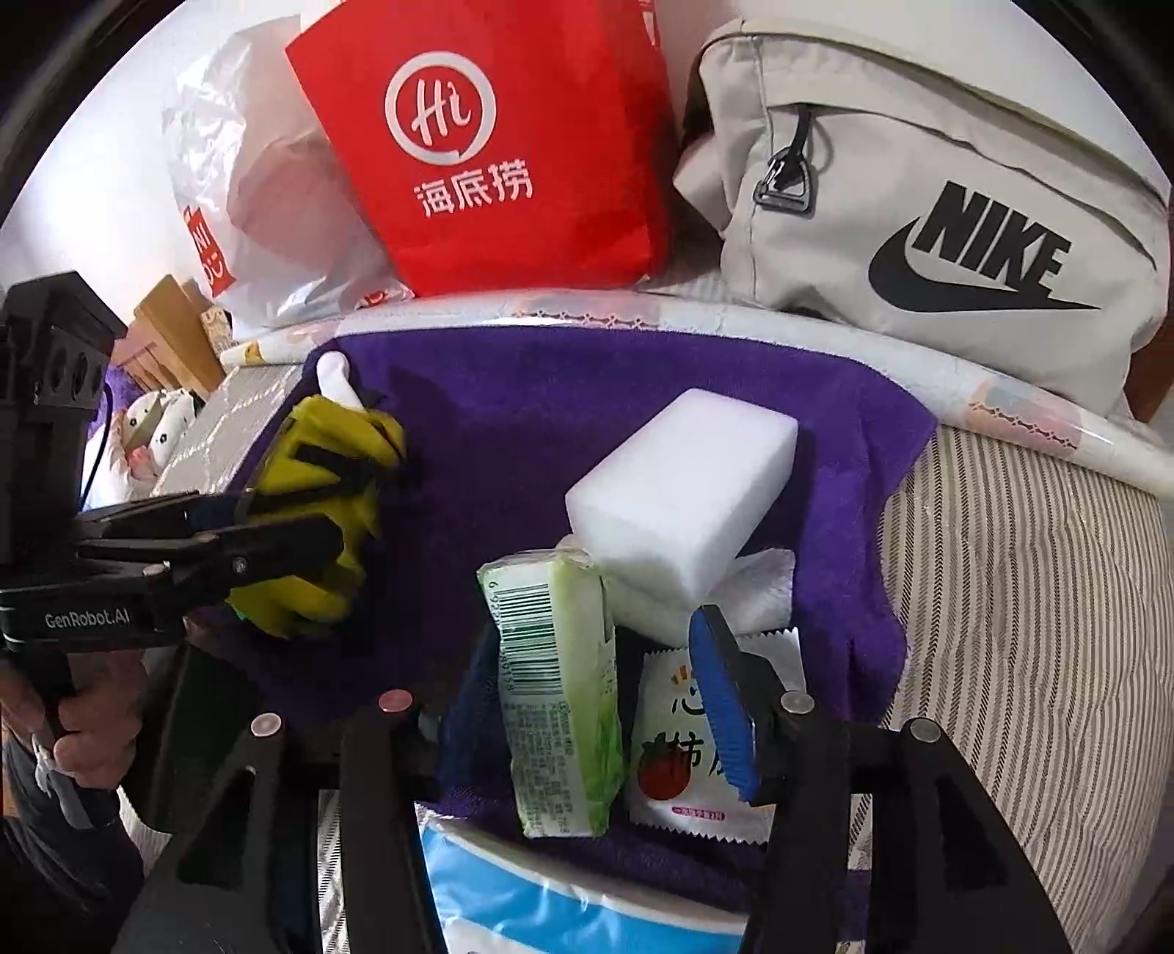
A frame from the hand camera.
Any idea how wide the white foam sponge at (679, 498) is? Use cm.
5.3 centimeters
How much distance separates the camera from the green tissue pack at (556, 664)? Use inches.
4.0 inches
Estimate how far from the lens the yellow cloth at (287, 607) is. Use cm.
14.3 centimeters
